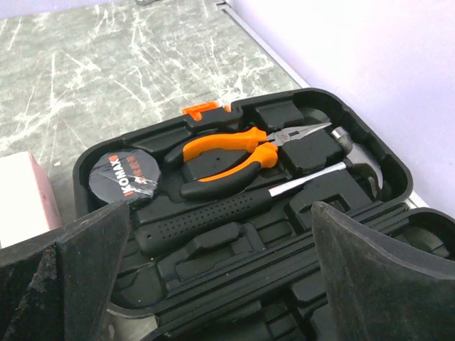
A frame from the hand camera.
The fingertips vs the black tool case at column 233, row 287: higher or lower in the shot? higher
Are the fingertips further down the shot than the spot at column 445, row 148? yes
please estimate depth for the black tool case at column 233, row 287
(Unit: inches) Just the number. 7.6
